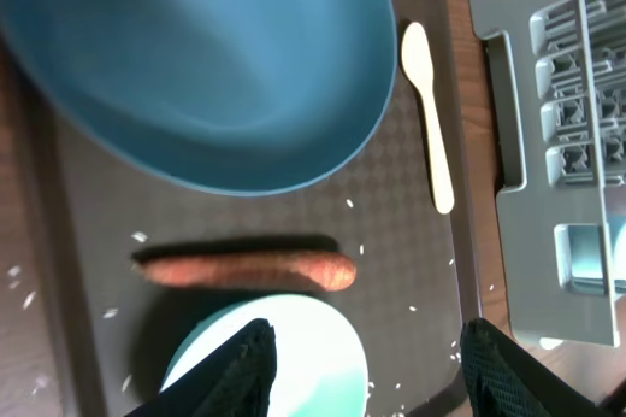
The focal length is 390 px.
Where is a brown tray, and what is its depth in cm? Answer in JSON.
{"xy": [96, 200], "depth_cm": 20.0}
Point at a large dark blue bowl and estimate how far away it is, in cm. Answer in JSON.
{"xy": [223, 78], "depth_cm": 23.8}
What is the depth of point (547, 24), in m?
0.34
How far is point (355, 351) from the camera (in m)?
0.24
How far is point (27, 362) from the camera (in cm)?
18.4
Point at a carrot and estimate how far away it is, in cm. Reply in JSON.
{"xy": [300, 271], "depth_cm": 24.6}
